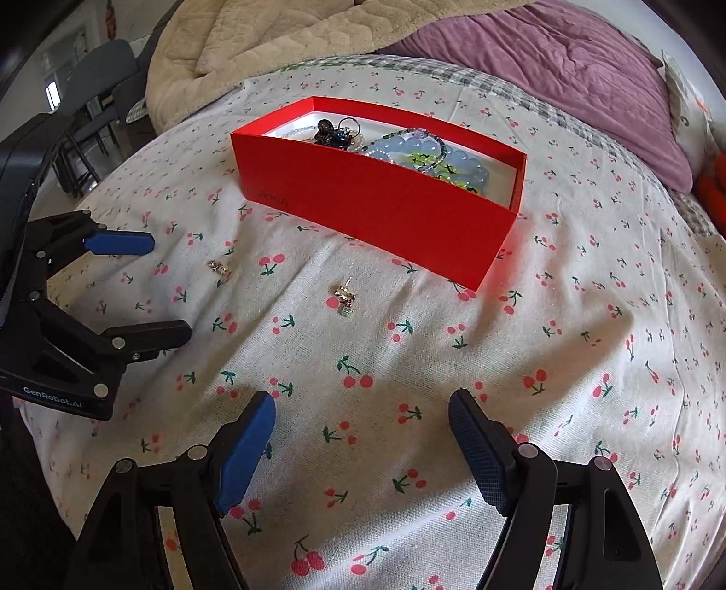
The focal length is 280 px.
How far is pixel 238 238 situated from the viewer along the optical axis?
171 mm

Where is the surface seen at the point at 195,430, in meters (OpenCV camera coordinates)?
(-0.075, 0.059, 0.100)

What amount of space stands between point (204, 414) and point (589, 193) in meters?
0.353

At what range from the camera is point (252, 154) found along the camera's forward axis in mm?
158

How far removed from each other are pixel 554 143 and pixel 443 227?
0.960 ft

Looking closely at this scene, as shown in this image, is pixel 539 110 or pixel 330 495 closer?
pixel 330 495

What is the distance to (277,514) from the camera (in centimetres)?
8.2

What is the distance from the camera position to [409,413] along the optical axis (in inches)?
4.40

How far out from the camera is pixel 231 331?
132 millimetres

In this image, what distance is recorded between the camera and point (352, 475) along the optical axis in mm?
94

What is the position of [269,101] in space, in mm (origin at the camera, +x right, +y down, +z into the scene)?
(-123, -262, 301)

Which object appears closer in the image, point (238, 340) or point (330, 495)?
point (330, 495)

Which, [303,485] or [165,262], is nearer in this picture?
[303,485]

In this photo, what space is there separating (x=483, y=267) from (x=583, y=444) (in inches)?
4.21

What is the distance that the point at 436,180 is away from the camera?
0.379 feet

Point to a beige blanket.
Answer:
(279,37)

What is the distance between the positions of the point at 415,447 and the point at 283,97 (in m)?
0.407

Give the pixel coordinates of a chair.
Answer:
(99, 92)

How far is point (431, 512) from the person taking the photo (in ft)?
0.271

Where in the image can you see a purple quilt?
(568,74)
